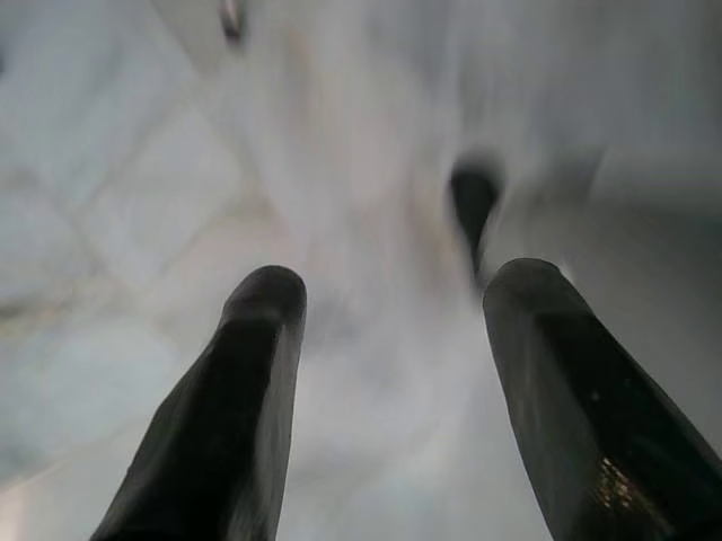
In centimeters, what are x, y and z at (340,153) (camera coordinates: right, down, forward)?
(-2.7, -15.4, 58.1)

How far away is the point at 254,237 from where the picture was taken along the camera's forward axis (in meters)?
0.61

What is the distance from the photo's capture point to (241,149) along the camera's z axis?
1.932 ft

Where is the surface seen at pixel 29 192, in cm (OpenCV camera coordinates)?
(-46.2, -11.5, 62.8)

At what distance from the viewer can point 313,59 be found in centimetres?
56.1

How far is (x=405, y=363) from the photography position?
0.62 m

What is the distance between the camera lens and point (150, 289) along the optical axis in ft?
2.09

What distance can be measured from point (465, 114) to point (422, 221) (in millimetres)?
142

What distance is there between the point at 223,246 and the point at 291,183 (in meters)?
0.13

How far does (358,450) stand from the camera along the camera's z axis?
2.102 ft

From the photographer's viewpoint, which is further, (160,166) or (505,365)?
(160,166)

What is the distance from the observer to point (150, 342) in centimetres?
65.1

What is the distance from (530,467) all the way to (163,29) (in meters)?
0.65

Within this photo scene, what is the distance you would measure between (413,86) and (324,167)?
149mm

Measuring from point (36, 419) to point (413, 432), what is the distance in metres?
0.59

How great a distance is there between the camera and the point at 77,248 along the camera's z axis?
0.64 meters

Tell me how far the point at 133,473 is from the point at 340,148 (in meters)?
0.55

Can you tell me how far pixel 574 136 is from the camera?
1.810 feet

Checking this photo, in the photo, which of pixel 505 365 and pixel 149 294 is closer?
pixel 505 365

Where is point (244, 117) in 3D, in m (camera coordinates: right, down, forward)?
(-0.150, -0.201, 0.581)
